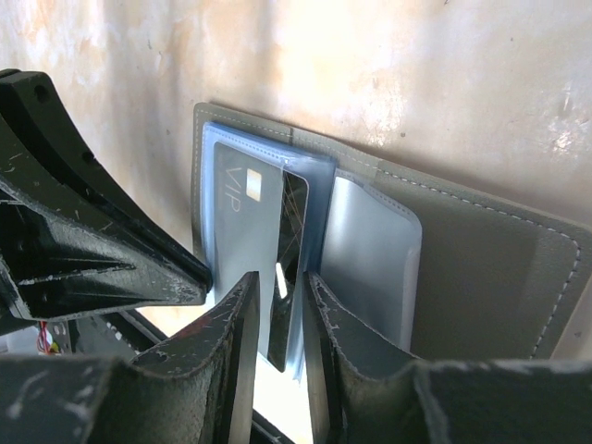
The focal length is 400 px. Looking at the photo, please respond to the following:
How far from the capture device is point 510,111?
0.331ft

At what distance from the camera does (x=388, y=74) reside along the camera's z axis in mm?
121

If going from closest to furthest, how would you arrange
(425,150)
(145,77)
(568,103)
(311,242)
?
(568,103), (425,150), (311,242), (145,77)

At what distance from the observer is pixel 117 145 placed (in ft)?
0.846

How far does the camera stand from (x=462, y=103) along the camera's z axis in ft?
0.356

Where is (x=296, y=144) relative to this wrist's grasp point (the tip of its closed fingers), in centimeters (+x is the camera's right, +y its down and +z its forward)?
(0.6, -5.0, 0.2)

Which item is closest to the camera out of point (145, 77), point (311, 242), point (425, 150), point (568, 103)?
point (568, 103)

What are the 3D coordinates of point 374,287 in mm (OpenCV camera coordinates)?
(25, 21, 130)

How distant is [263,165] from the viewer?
0.480 feet

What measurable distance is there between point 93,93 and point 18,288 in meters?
0.152

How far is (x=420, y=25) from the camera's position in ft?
0.367

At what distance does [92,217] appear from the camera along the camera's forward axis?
16.5 centimetres

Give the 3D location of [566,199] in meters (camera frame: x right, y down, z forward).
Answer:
(0.065, -0.005, 0.096)

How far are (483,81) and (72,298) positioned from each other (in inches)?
7.48

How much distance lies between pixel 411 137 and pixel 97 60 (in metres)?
0.225

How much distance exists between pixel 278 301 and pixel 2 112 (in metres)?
0.133

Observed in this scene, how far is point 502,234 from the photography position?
107 mm

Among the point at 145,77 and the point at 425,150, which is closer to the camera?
the point at 425,150

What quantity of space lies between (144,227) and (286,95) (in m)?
0.086

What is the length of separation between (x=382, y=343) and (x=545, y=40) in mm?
79

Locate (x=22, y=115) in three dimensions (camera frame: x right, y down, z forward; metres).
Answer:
(-0.109, -0.043, 0.157)

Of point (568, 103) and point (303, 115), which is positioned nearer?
point (568, 103)

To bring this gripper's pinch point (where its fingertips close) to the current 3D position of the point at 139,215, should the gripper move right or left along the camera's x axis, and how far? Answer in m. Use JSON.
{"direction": "left", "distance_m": 0.066}

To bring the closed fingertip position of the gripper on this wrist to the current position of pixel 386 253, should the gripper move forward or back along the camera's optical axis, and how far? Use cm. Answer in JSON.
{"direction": "back", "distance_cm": 2.3}

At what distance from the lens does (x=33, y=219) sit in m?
0.167

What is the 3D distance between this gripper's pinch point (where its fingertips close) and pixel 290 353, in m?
0.031

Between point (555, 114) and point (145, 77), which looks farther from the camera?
point (145, 77)
